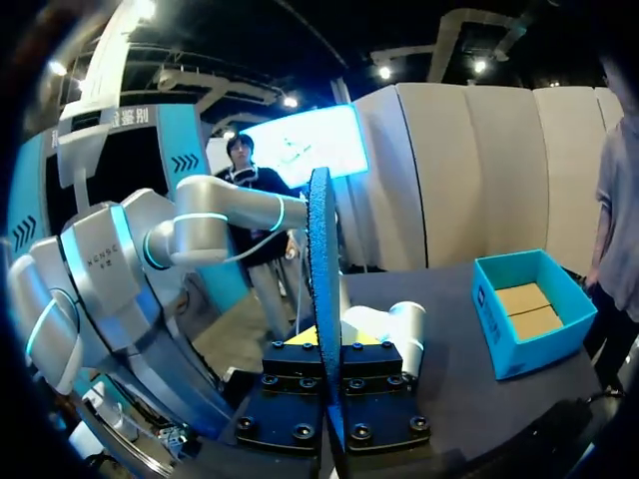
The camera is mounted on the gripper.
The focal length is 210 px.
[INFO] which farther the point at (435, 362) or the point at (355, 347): The point at (435, 362).
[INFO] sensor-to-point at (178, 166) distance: 181.6 centimeters.
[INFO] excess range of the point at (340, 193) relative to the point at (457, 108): 86.8 centimeters.
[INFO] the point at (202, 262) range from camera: 36.1 centimeters.
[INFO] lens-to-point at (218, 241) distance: 37.2 centimeters.
